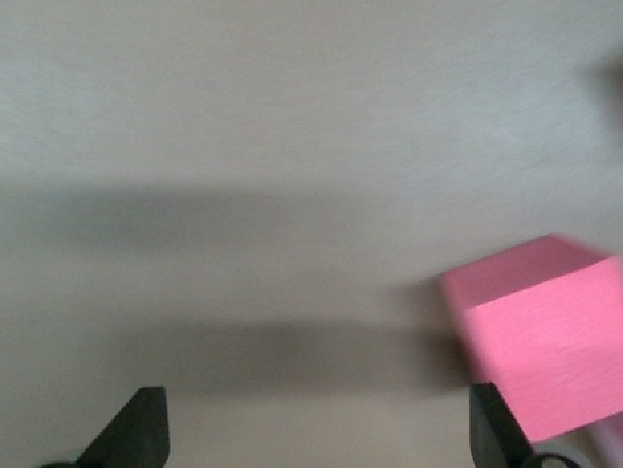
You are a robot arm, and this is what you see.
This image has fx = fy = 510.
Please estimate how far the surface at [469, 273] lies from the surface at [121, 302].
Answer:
16.7cm.
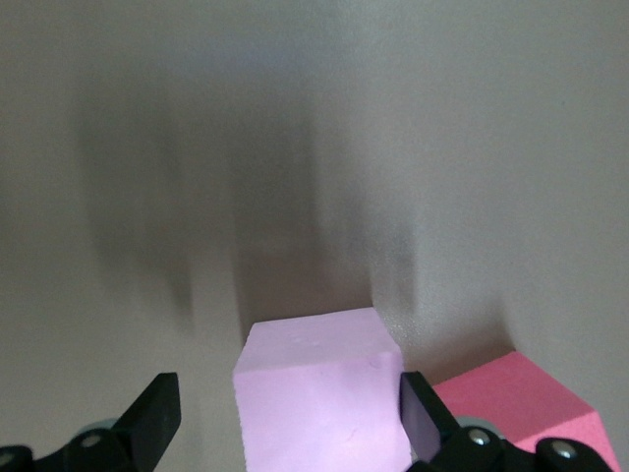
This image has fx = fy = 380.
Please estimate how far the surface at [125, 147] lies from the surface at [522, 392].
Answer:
21.6cm.
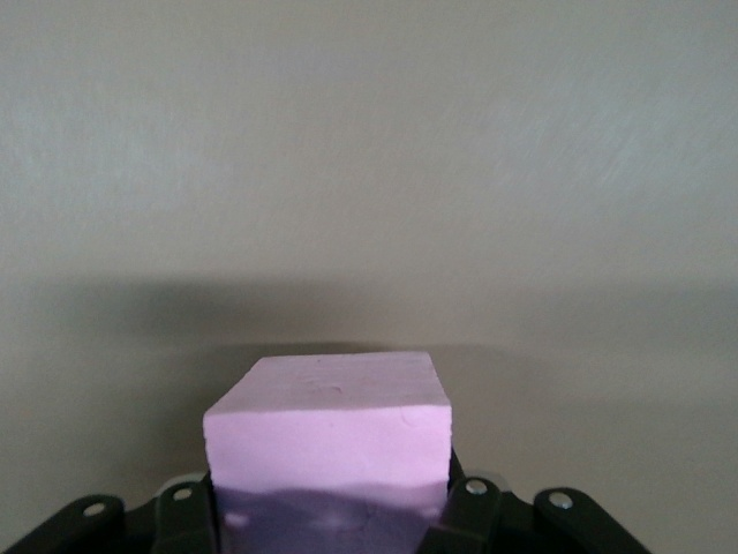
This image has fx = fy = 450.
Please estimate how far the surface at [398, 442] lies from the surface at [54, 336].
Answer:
21.6cm.
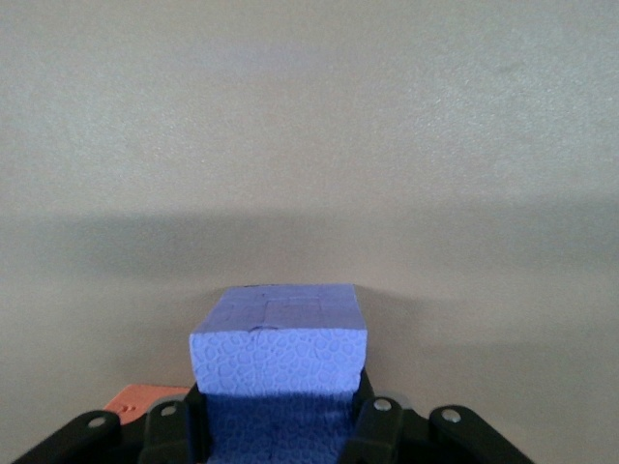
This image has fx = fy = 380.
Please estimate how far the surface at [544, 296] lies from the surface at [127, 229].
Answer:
19.7cm.
